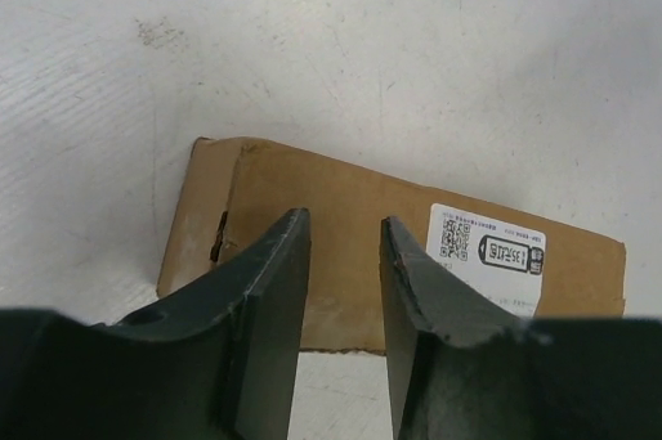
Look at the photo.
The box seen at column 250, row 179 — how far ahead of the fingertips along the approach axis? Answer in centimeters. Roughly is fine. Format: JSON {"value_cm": 2}
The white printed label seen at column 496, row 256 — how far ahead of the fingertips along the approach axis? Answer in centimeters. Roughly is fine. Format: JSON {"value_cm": 3}
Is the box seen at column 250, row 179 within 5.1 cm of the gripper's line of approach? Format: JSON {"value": true}
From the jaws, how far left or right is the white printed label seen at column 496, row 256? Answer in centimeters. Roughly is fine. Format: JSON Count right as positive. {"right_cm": 7}
